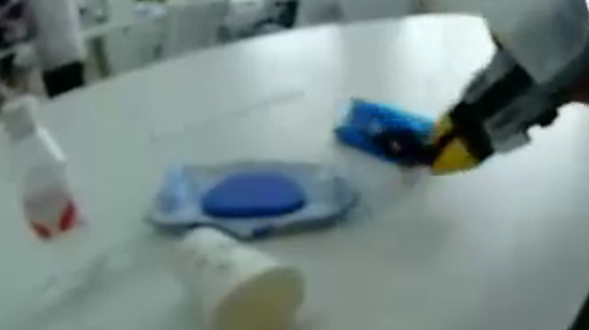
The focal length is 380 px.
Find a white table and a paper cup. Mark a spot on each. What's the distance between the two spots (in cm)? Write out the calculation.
White table: at (426, 327), depth ≈ 25.9 cm
Paper cup: at (241, 291), depth ≈ 22.4 cm
Difference across the image ≈ 13.3 cm
Depth difference = 25.9 - 22.4 = 3.5 cm
Distance = √(difference across the image² + depth difference²) = √(13.3² + 3.5²) = 13.8 cm
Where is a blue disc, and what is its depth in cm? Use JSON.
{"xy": [252, 198], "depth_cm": 38.5}
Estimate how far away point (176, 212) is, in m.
0.372
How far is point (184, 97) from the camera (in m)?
0.732
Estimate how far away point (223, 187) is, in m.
0.403
